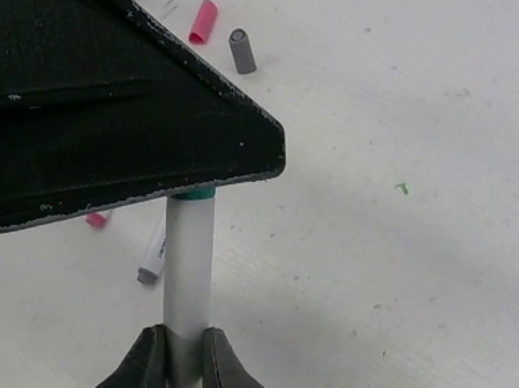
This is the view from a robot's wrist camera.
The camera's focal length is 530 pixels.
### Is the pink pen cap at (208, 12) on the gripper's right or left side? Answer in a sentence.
To grasp the pink pen cap at (208, 12), the jaws have to slide right.

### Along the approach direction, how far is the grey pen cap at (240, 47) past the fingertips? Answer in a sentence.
The remaining forward travel before the fingers are even with the grey pen cap at (240, 47) is 23 centimetres.

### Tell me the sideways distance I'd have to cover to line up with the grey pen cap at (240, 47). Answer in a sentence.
The horizontal offset in the image from the tool tip to the grey pen cap at (240, 47) is 3 centimetres right.

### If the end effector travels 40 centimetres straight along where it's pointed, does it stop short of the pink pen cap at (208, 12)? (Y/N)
N

